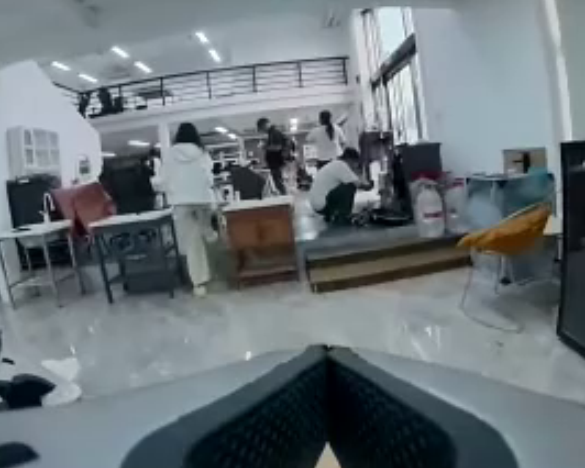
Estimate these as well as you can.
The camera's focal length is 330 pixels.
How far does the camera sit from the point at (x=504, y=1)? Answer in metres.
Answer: 2.18 m
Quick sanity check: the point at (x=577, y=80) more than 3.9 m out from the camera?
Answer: no
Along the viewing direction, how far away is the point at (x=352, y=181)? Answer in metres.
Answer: 3.82 m
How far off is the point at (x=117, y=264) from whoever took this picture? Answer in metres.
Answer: 3.75 m
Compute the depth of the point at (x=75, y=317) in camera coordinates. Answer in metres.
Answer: 2.89 m
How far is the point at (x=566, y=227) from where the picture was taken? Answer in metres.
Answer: 1.35 m
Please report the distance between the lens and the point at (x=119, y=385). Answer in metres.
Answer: 1.86 m
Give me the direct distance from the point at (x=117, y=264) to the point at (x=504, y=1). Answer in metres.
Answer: 4.89 m
